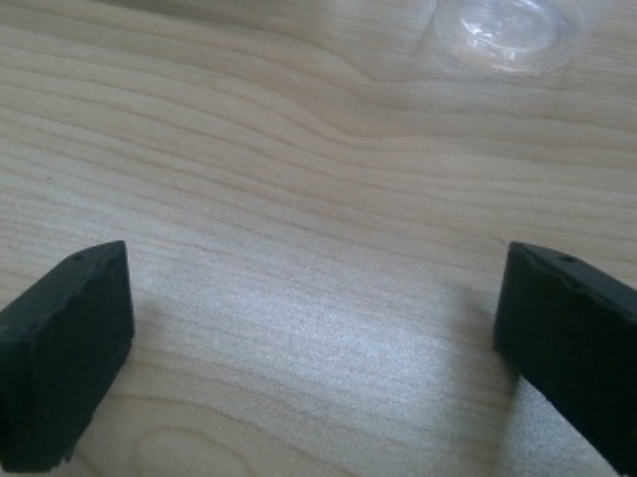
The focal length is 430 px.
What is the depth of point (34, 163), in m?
0.125
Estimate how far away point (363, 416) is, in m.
0.092
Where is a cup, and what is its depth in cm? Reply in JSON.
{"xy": [518, 36], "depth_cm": 14.8}
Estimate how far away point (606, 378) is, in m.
0.065
